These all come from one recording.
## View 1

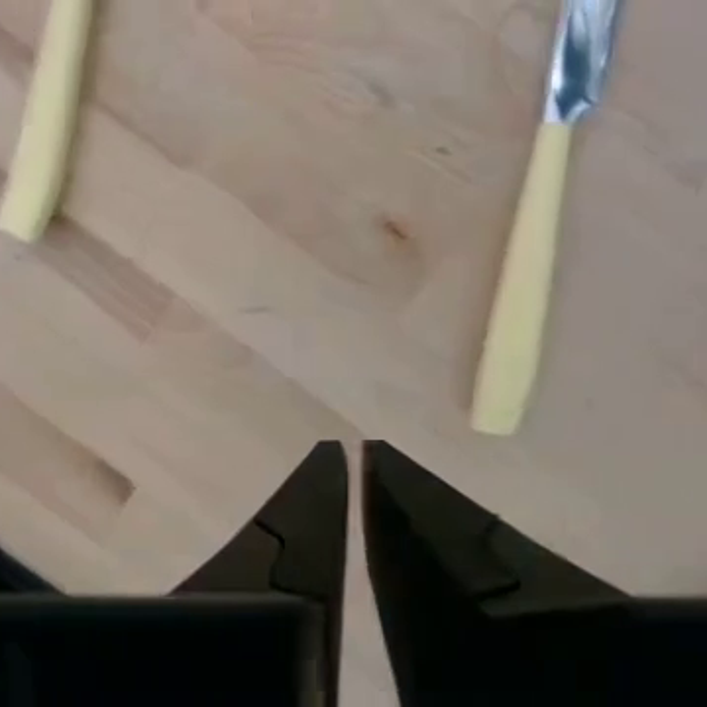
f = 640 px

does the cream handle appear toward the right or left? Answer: right
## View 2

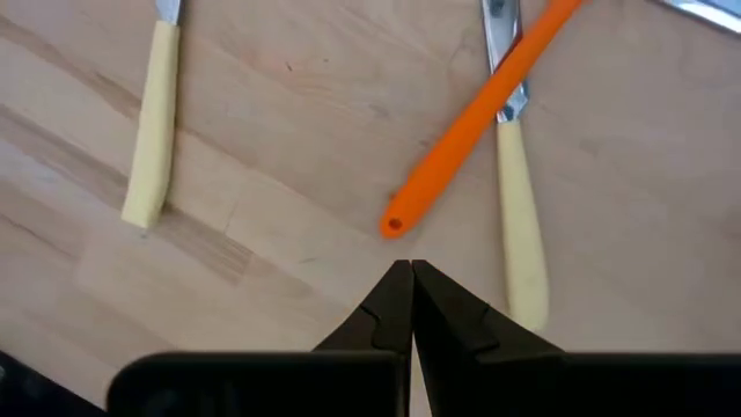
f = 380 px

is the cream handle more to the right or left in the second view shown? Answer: left
